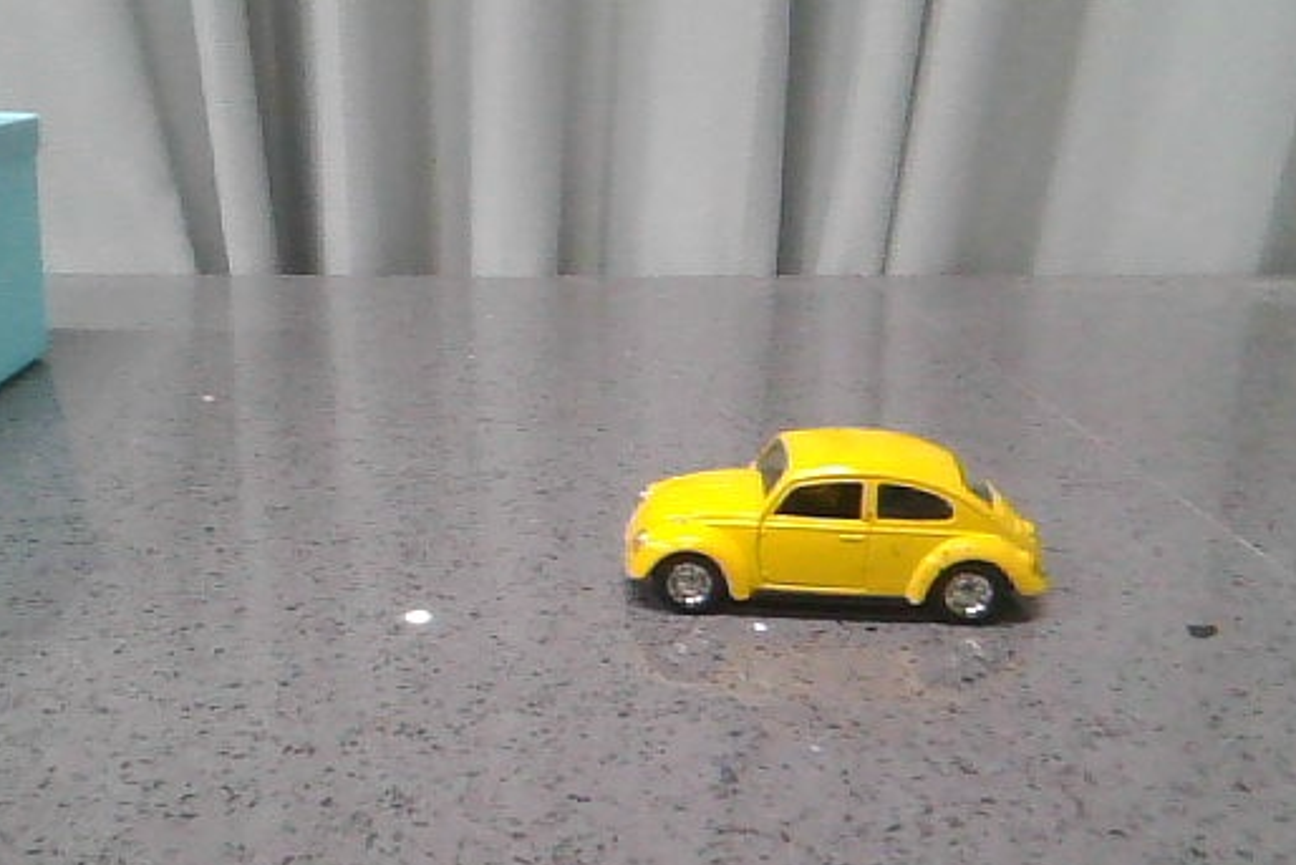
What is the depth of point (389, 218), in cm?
77.2
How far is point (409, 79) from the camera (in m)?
0.776
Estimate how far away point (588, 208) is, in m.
0.815
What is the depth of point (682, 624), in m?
0.314
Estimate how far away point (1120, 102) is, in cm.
76.9
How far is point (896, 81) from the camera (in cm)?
71.3
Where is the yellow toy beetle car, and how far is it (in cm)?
(893, 515), 30.3 cm
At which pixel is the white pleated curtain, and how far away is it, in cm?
(187, 134), 79.1 cm
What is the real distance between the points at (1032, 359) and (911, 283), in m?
0.140
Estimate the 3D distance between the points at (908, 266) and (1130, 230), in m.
0.152
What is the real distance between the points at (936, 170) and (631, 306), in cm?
19.6
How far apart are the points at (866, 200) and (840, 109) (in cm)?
5.6
